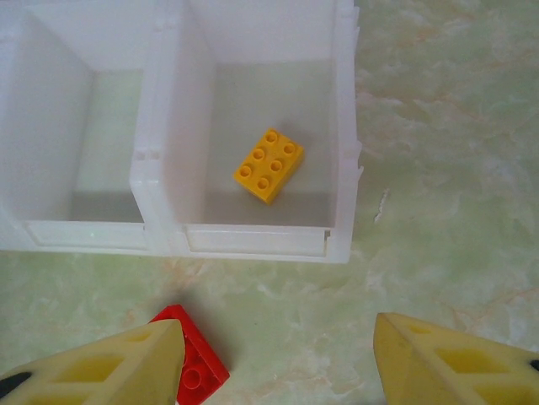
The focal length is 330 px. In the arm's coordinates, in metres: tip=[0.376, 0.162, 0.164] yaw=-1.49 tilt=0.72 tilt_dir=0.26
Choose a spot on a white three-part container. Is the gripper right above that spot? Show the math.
White three-part container: pixel (253, 239)
Where the gripper would land: (310, 308)
Gap right in the picture ≈ -0.032 m
Gap up in the picture ≈ 0.045 m
Picture right, in the arm's axes = (cos(yaw), sin(yaw)) = (cos(-1.49), sin(-1.49)) = (0.081, -0.997)
Picture up, in the arm's axes = (-sin(yaw), cos(yaw)) = (0.997, 0.081)
Move = gap right * picture right + gap up * picture up = -0.032 * (0.081, -0.997) + 0.045 * (0.997, 0.081) = (0.042, 0.036) m
New position = tip + move = (0.376, 0.162) + (0.042, 0.036) = (0.418, 0.198) m
Distance to move = sqrt(0.042^2 + 0.036^2) = 0.055 m
Lined up (within 0.02 m)? 0.055 >= 0.02, so no
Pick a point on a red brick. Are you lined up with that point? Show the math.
Red brick: pixel (195, 363)
Where the gripper would land: (310, 308)
Gap right in the picture ≈ -0.078 m
Gap up in the picture ≈ -0.033 m
Picture right, in the arm's axes = (cos(yaw), sin(yaw)) = (cos(-1.49), sin(-1.49)) = (0.081, -0.997)
Picture up, in the arm's axes = (-sin(yaw), cos(yaw)) = (0.997, 0.081)
Move = gap right * picture right + gap up * picture up = -0.078 * (0.081, -0.997) + (-0.033) * (0.997, 0.081) = (-0.039, 0.075) m
New position = tip + move = (0.376, 0.162) + (-0.039, 0.075) = (0.337, 0.237) m
Distance to move = sqrt((-0.039)^2 + 0.075^2) = 0.085 m
Lined up (within 0.02 m)? 0.085 >= 0.02, so no
